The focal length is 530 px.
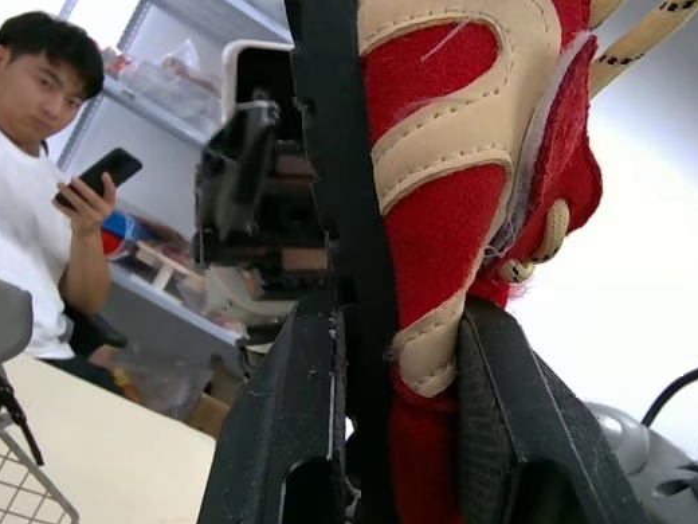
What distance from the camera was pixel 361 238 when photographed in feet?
0.275

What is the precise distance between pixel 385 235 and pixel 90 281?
112.0cm

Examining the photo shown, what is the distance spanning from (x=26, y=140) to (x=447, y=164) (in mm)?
1162

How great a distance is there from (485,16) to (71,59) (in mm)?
1129

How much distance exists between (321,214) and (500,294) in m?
0.033

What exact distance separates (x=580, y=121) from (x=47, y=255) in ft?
3.654

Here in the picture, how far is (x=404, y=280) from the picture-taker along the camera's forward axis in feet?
0.260

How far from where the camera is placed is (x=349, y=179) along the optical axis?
3.32 inches

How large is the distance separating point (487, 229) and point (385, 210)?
15 mm

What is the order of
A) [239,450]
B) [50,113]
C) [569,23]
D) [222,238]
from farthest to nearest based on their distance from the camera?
[50,113] → [222,238] → [569,23] → [239,450]

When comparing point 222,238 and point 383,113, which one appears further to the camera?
point 222,238

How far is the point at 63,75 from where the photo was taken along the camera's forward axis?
3.292 ft

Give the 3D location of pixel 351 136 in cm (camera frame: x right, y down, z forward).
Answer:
(0.0, -2.0, 8.4)

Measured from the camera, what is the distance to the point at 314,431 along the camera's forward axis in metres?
0.060

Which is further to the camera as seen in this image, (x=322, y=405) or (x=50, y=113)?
(x=50, y=113)

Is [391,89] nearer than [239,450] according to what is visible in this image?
No

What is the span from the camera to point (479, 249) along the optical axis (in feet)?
0.254

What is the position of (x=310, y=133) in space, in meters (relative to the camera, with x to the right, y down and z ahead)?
(-0.006, -0.021, 0.087)

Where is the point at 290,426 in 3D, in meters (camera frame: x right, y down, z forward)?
(-0.007, 0.019, 0.061)

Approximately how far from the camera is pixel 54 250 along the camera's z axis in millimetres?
1020

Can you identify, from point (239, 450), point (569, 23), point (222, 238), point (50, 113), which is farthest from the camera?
point (50, 113)

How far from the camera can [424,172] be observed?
0.076 metres

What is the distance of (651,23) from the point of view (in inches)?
3.83
